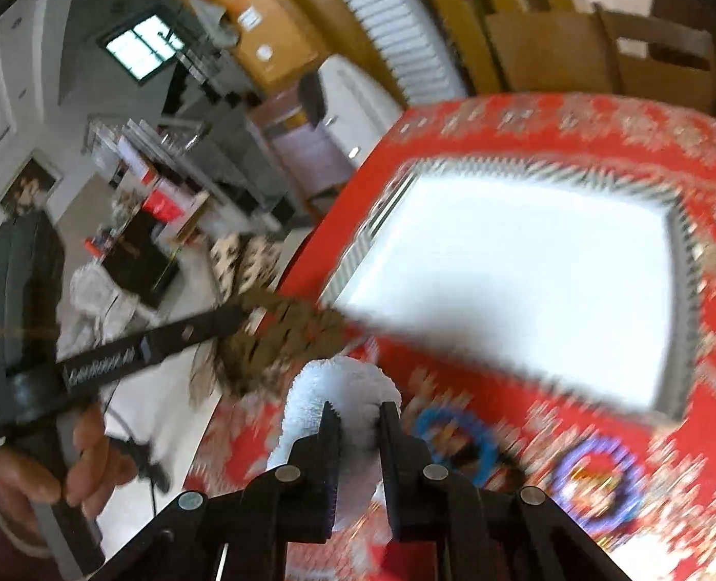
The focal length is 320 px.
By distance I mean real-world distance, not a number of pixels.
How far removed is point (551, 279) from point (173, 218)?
287.2 centimetres

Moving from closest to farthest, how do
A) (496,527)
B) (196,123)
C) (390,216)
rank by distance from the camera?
(496,527) → (390,216) → (196,123)

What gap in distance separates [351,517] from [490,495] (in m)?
0.07

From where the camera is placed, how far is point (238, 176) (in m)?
2.07

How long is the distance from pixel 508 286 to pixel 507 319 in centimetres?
3.3

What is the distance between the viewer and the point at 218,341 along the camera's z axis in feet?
0.58

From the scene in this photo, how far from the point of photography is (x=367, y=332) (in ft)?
0.97

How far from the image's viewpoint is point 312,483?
2.74 inches

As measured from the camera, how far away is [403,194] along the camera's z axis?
37.1 cm

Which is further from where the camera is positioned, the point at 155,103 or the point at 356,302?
the point at 155,103

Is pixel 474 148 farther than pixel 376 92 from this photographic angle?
No

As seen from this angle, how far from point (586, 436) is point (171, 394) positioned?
230.5 centimetres

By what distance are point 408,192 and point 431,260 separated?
4.39 inches

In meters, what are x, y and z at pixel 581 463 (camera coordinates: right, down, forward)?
(0.148, 0.106, 0.145)

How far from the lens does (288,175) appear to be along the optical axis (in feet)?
3.46

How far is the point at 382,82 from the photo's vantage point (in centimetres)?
98.1

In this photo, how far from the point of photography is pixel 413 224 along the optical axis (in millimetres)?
359

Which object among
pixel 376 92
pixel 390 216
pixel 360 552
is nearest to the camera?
pixel 360 552

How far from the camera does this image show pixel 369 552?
6.77 inches

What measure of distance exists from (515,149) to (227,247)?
0.39 meters

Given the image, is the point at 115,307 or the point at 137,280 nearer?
the point at 115,307

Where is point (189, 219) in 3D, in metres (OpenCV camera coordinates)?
(-1.313, -0.594, 2.202)

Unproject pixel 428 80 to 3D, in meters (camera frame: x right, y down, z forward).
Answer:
(0.248, -0.764, 0.931)
